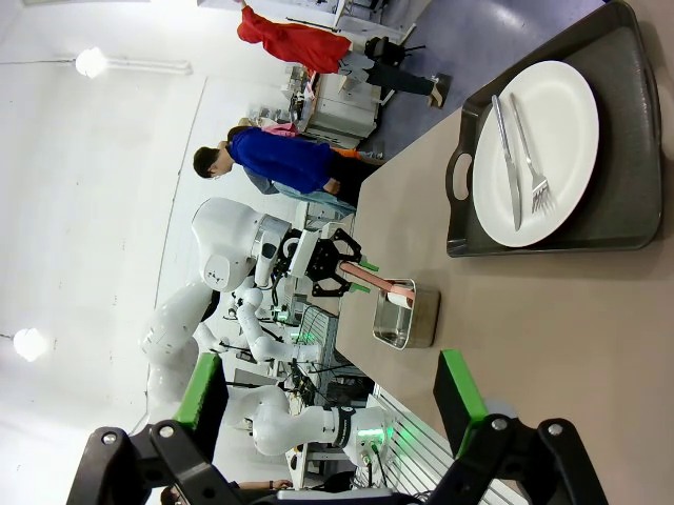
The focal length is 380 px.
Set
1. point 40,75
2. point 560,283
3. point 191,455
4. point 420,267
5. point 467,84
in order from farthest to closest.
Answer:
point 40,75
point 467,84
point 420,267
point 560,283
point 191,455

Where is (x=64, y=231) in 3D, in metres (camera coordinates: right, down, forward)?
(-3.547, -0.353, 4.076)

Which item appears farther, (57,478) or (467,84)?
(57,478)

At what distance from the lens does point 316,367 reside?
2161 mm

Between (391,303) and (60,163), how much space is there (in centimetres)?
514.9

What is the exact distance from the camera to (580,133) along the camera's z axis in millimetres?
359

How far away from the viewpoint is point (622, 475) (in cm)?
23.7

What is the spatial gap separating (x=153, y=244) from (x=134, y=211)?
0.492m

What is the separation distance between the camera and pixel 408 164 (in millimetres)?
920

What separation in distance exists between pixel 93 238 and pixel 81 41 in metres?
2.626

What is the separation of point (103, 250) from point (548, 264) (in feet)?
16.447

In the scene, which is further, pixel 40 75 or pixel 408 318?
pixel 40 75

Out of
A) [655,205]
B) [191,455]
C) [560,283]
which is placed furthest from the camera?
[560,283]

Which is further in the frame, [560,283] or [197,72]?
[197,72]

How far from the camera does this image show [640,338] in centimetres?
26.6

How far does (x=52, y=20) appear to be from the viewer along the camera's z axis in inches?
118.25

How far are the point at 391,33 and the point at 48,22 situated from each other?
4.114 m

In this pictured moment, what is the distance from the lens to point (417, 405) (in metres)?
0.659

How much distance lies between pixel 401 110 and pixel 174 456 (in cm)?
354.8

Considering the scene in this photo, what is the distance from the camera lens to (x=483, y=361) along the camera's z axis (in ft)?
1.644

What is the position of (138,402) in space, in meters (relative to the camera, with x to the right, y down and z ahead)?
(-2.644, 1.899, 4.352)

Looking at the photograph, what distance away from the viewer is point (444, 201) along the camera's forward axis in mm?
706

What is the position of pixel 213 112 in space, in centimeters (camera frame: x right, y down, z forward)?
(-163.7, -192.9, 458.8)
